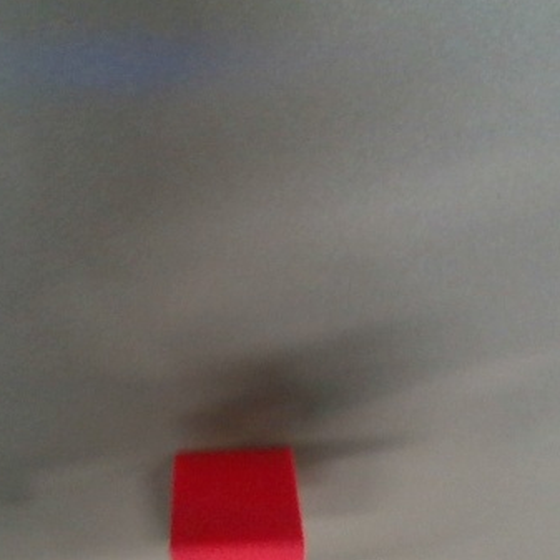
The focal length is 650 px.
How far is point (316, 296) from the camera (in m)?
0.158
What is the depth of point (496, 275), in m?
0.157
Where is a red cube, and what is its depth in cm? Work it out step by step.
Pixel: (236, 532)
Edge pixels: (171, 538), (302, 532)
Size in pixels = √((302 - 171)² + (538 - 532)²) = 131 px
Real size ≈ 3.4 cm
Distance = focal length · real size / size in pixels = 650 · 3.4 / 131 = 16.9 cm
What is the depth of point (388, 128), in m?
0.134
